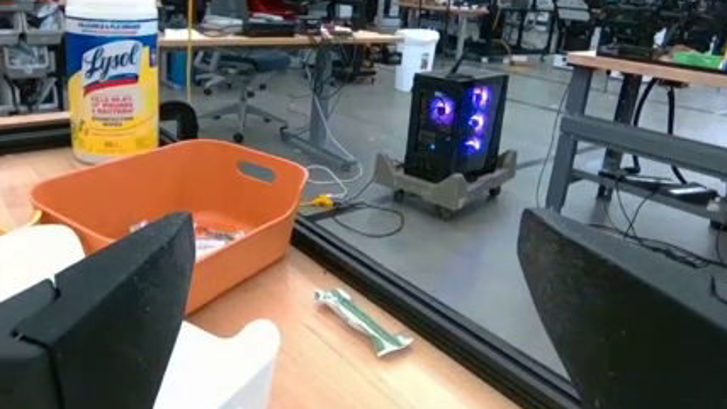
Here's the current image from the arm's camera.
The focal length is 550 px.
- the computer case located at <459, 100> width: 1.4ft.
